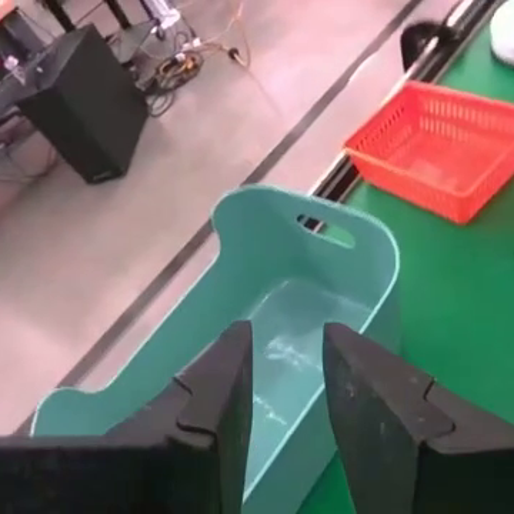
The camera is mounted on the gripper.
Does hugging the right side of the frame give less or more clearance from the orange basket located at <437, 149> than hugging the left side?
less
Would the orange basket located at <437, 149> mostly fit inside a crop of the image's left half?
no
